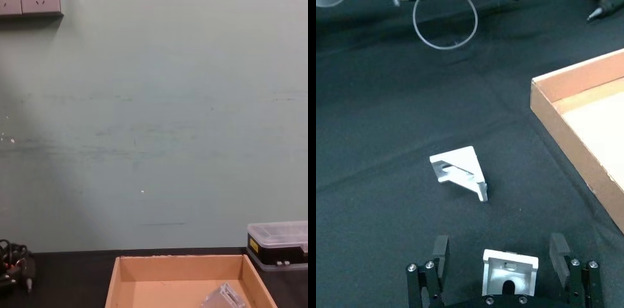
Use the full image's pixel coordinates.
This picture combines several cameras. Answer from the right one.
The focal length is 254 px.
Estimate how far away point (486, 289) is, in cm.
17.2
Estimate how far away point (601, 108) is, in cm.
28.5
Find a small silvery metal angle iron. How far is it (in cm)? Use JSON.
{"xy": [509, 275], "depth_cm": 18.3}
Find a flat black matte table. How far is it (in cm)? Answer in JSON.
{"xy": [353, 192], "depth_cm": 25.0}
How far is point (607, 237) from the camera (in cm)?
20.3
